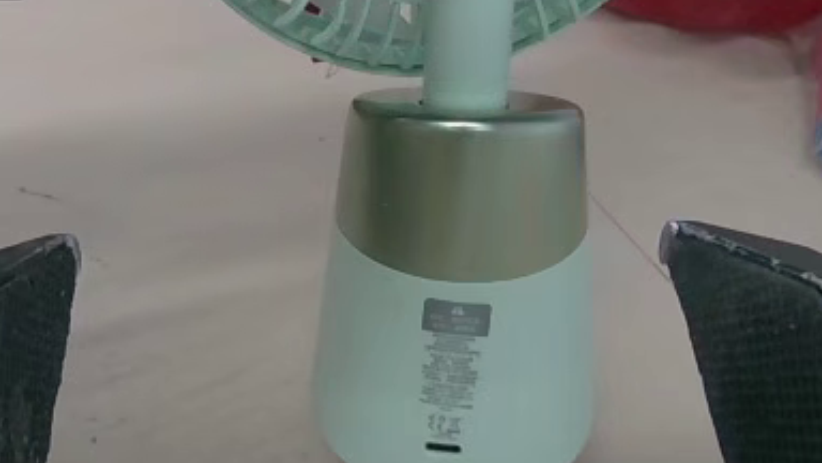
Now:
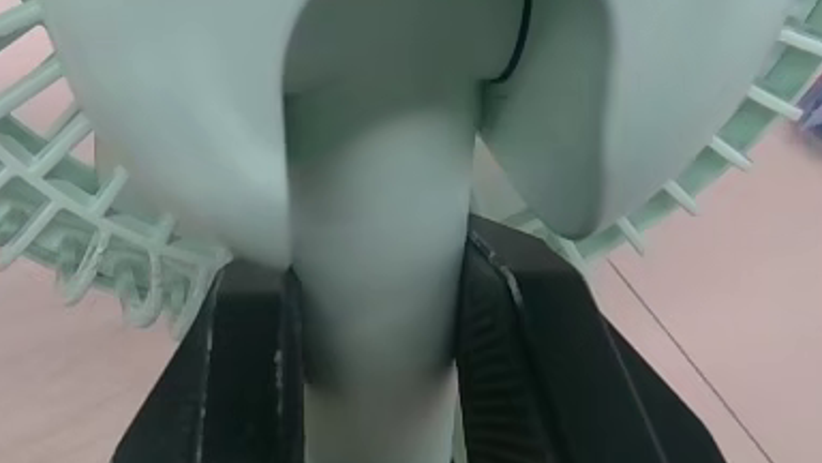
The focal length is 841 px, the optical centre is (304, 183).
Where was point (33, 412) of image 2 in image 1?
[193, 373]
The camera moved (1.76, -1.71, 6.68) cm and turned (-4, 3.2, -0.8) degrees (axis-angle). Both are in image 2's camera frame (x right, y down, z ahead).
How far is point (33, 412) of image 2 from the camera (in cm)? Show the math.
Same point in image 1: (193, 373)
Lens distortion: small
With the camera's turn undone = (193, 373) rotated by (4, -3.2, 0.8) degrees = (144, 312)
Disparity in x = 144 − 33 = 111 px
Pixels from centre = 144 − 304 = -160 px
Depth = (focal length × move right − pixels from centre × move ahead) / disparity = (841 × 1.76 − (-160) × 6.68) / 111 = (1480.16 − (-1068.8)) / 111 = 2548.96 / 111 = 23.0 cm
